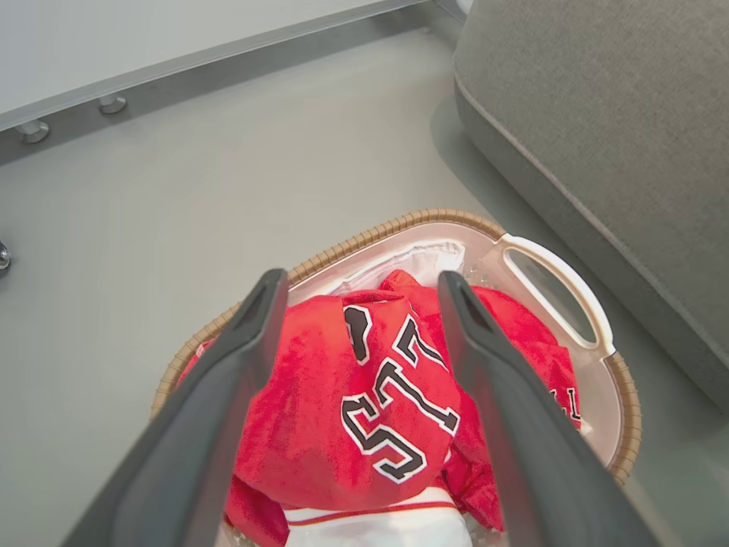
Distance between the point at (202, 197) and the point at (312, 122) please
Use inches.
7.7 inches
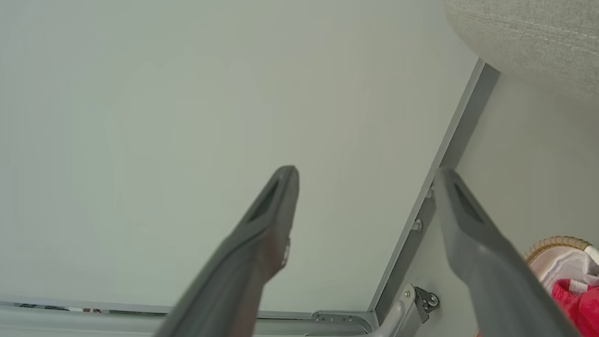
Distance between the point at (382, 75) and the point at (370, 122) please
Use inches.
4.0 inches
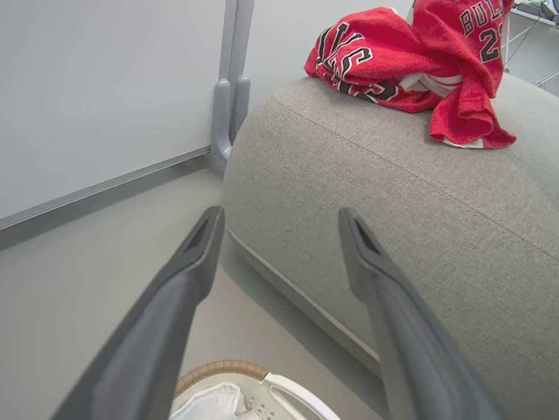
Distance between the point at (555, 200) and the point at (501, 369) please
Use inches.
6.4 inches
